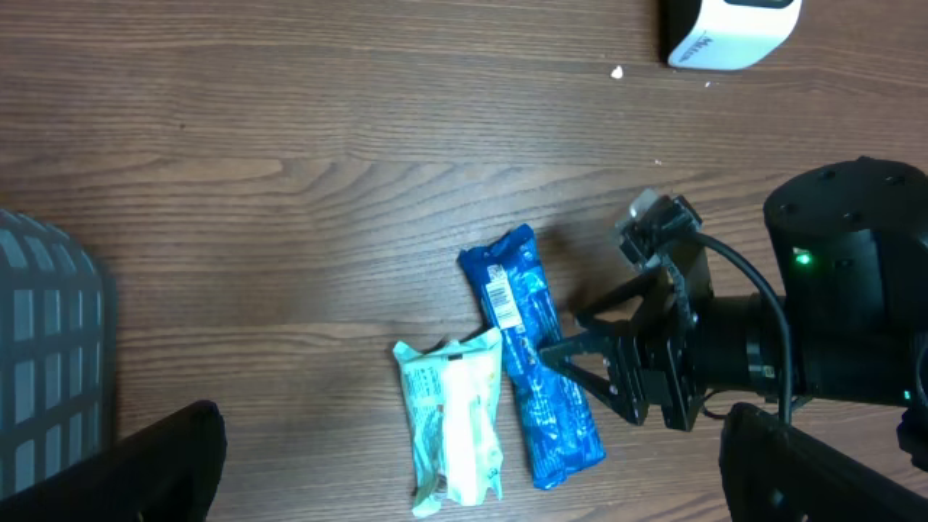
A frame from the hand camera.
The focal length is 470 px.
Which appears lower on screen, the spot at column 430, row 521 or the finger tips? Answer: the spot at column 430, row 521
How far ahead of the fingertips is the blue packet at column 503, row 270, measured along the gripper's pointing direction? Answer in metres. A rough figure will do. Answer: 0.24 m
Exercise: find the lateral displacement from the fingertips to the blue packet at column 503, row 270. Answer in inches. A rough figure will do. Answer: 1 in to the right
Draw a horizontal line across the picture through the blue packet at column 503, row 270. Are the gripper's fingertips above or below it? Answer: below
